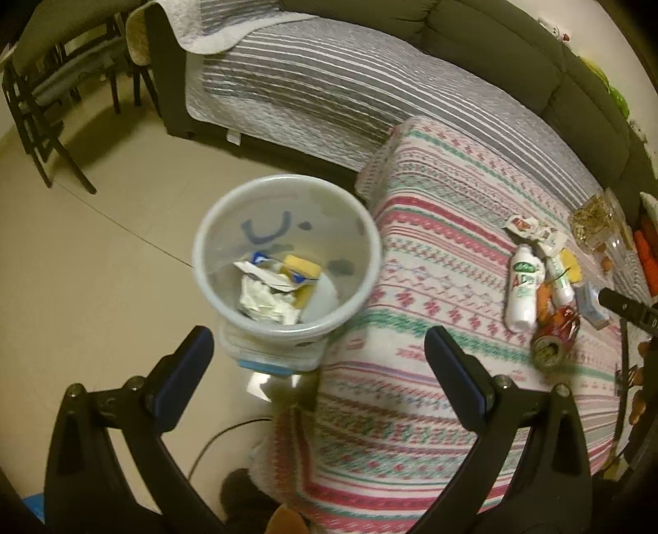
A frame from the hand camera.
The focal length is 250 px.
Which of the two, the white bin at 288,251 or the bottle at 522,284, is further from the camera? The white bin.
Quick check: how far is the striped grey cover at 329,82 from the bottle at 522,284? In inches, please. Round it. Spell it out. Nineteen inches.
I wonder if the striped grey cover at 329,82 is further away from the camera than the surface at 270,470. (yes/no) Yes.
